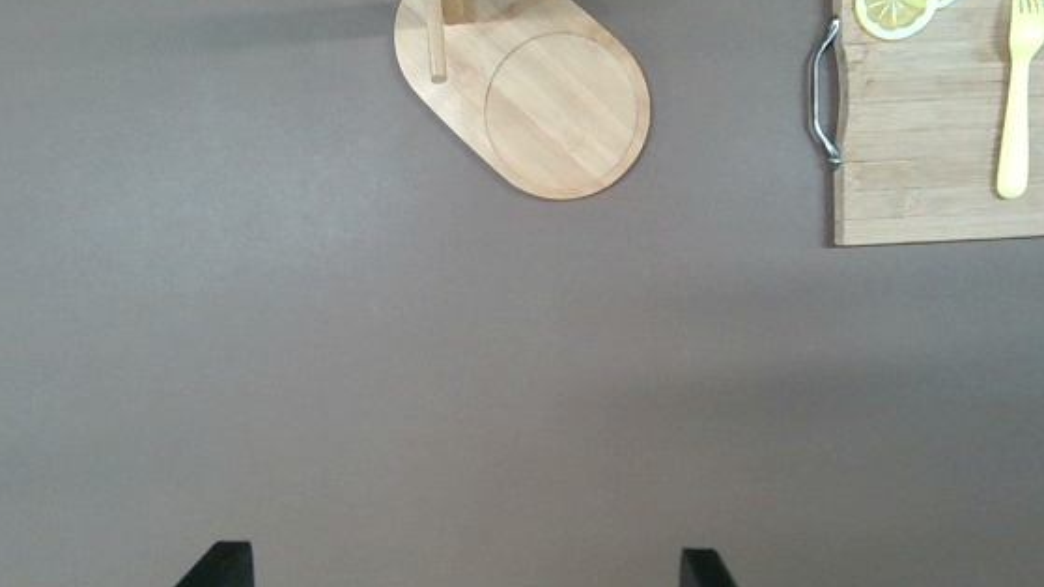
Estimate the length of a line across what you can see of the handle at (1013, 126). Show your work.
Actual size ≈ 10.1 cm
Endpoints: (1013, 64), (1013, 197)
Size in pixels = 197 − 64 = 133 px
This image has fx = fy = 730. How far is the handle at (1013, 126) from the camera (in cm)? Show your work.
Depth = focal length × actual size ÷ size in pixels = 730 × 10.1 ÷ 133 = 55.4 cm
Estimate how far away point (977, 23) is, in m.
0.550
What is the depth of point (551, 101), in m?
0.562
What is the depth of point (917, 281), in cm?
58.8
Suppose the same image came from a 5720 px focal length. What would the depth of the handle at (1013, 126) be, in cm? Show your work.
Depth = focal length × actual size ÷ size in pixels = 5720 × 10.1 ÷ 133 = 434.4 cm
